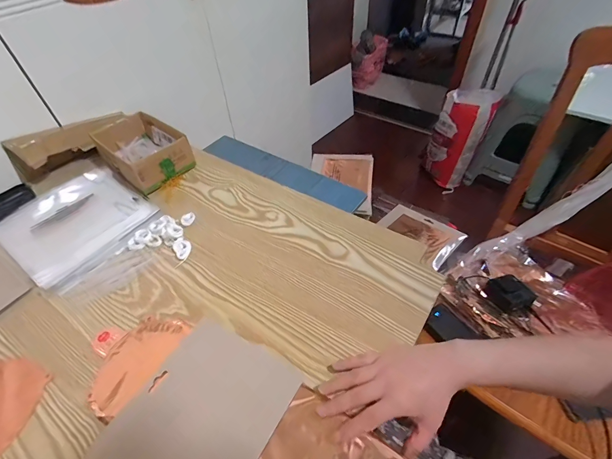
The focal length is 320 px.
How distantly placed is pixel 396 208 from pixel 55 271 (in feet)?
2.509

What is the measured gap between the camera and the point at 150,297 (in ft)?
1.557

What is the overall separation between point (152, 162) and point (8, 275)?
0.294 m

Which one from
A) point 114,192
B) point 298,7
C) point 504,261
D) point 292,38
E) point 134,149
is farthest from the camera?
point 292,38

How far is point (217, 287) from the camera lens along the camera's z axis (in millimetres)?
478

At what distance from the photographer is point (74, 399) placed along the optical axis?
37.8 cm

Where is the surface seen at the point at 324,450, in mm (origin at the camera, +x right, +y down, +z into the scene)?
(19, 230, 330)

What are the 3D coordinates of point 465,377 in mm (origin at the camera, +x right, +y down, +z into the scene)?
(169, 157, 339)

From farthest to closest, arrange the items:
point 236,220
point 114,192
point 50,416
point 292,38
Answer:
point 292,38 > point 114,192 > point 236,220 > point 50,416

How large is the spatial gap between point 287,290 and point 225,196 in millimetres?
248

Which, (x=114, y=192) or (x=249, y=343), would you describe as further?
(x=114, y=192)

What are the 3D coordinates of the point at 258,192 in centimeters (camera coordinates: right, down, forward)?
(-9.2, -7.3, 62.1)

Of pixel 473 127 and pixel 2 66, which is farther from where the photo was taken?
pixel 473 127

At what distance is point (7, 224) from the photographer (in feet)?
1.821

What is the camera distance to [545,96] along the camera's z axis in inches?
61.40

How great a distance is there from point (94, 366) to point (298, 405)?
10.61 inches

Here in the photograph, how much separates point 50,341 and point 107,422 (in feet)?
0.513

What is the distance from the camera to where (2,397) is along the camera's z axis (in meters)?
0.386

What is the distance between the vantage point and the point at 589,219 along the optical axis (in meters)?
0.829

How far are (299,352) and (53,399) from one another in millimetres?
303

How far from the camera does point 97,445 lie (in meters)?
0.346

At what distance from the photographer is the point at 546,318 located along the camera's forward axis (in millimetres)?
755

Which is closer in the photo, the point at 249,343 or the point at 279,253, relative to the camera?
the point at 249,343
